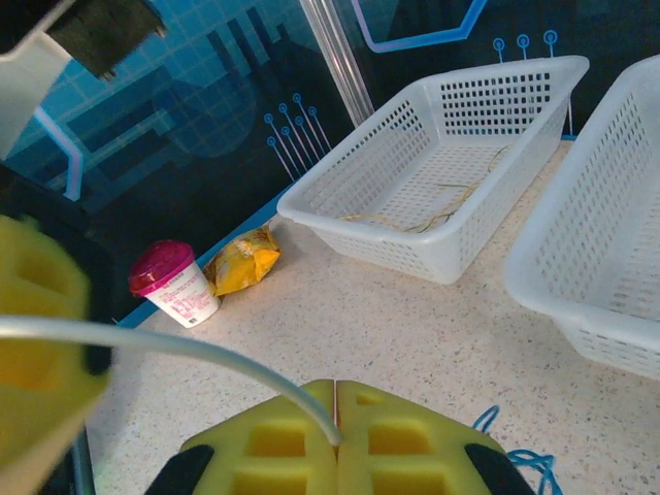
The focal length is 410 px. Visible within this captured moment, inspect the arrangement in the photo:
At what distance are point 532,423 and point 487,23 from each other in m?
0.514

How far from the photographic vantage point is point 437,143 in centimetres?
66.2

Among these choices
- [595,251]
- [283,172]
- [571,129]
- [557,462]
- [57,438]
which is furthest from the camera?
[283,172]

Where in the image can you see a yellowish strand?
(465, 197)

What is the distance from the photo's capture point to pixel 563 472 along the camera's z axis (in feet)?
0.884

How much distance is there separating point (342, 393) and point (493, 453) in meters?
0.031

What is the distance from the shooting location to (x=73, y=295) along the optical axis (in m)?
0.084

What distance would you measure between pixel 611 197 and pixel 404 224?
235 mm

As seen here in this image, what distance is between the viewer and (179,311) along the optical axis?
55.8 centimetres

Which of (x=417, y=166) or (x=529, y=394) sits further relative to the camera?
(x=417, y=166)

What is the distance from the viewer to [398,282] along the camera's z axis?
475mm

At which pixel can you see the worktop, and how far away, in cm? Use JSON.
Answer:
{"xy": [393, 331], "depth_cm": 42.3}

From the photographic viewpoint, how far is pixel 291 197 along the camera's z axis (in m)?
0.523

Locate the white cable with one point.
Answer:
(154, 340)

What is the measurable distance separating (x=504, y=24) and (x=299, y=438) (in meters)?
0.620

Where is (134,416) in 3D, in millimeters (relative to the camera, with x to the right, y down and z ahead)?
(-244, 204, 496)

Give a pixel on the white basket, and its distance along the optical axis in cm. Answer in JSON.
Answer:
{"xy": [443, 259], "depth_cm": 38.5}

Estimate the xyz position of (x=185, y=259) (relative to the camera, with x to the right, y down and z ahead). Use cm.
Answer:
(-19.2, 1.0, 53.0)

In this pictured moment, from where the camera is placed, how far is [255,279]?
589 millimetres

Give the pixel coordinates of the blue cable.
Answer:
(516,454)

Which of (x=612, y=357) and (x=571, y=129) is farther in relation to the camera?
(x=571, y=129)

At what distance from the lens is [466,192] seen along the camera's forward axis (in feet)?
1.751
